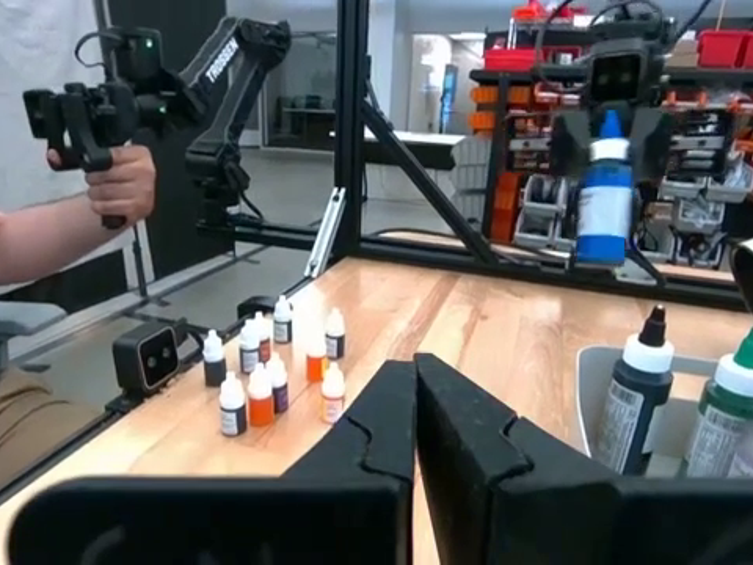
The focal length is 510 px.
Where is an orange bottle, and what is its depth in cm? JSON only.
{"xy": [261, 390], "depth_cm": 38.5}
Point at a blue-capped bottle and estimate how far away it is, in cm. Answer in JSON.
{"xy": [603, 206], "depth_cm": 37.8}
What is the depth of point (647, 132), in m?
0.405
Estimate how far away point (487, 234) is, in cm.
268.8
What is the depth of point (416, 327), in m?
0.570
